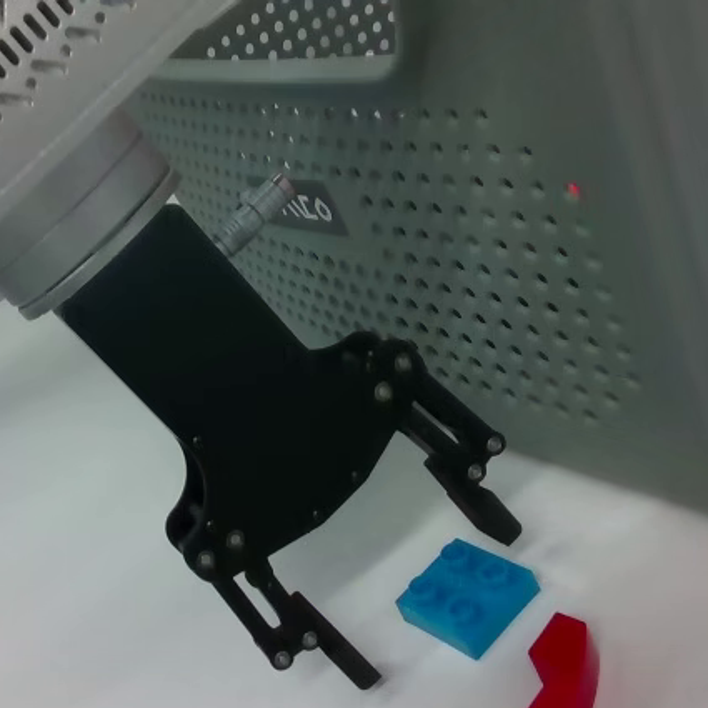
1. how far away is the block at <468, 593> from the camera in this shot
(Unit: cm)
31.1 cm
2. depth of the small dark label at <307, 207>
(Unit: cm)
34.6 cm
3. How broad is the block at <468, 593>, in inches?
1.2 in
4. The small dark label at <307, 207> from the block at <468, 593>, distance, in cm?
13.9 cm
